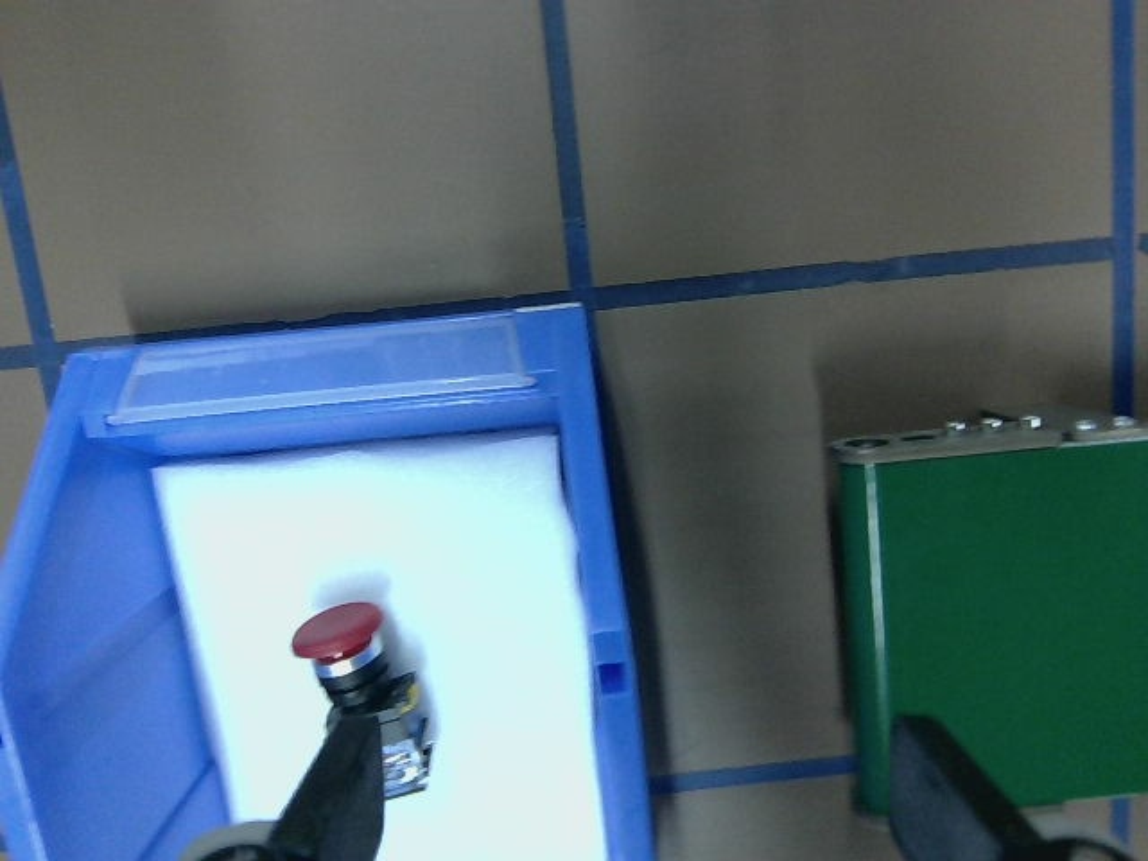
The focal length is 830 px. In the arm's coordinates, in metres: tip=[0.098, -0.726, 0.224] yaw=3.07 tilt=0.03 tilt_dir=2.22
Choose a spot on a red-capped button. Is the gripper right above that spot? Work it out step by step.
Red-capped button: pixel (341, 632)
Spot straight below the gripper: (617, 584)
Error right in the picture ≈ -0.105 m
Error up in the picture ≈ -0.041 m
Picture right, in the arm's axes = (cos(yaw), sin(yaw)) = (cos(3.07), sin(3.07)) = (-0.997, 0.072)
Picture up, in the arm's axes = (-sin(yaw), cos(yaw)) = (-0.072, -0.997)
Move = error right * picture right + error up * picture up = -0.105 * (-0.997, 0.072) + (-0.041) * (-0.072, -0.997) = (0.108, 0.033) m
Target = tip + move = (0.098, -0.726) + (0.108, 0.033) = (0.206, -0.693) m
Length of the move = sqrt(0.108^2 + 0.033^2) = 0.113 m
Lined up (within 0.02 m)? 0.113 >= 0.02, so no
